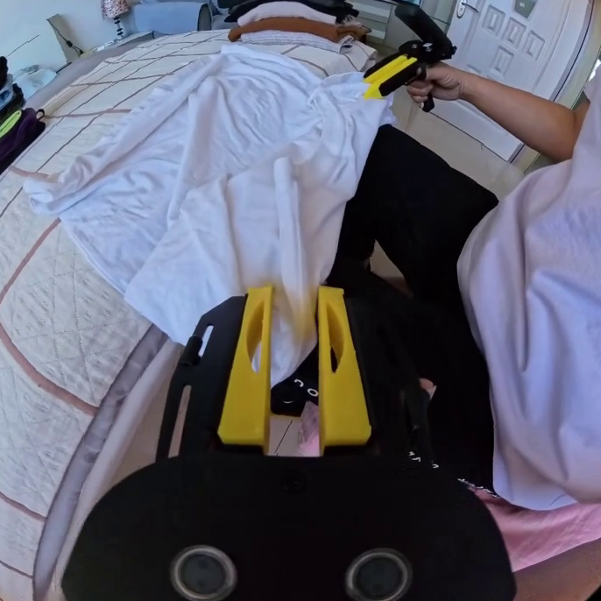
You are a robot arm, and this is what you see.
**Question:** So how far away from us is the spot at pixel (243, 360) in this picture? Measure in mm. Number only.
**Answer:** 82

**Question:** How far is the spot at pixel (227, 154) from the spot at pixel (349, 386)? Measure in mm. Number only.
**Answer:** 281

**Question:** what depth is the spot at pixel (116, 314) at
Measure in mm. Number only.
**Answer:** 186

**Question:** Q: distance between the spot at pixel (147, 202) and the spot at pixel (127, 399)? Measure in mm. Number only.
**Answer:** 206

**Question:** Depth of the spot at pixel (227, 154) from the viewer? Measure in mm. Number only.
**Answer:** 248

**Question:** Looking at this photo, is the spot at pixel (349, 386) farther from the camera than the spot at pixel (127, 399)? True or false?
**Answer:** False

